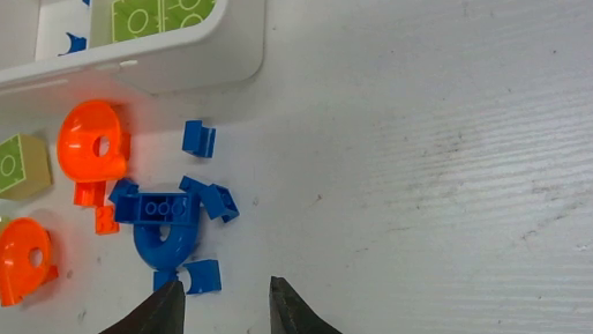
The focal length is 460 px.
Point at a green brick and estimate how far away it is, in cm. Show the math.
Pixel: (17, 162)
Edge pixels: (14, 137), (23, 199)
Apparent span = √((23 − 14)² + (199 − 137)²) = 63 px
True span ≈ 3.9 cm
Distance = focal length × true span / apparent span = 460 × 3.9 / 63 = 28.5 cm
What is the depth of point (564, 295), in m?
0.170
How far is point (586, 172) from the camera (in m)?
0.171
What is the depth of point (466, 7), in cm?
19.5
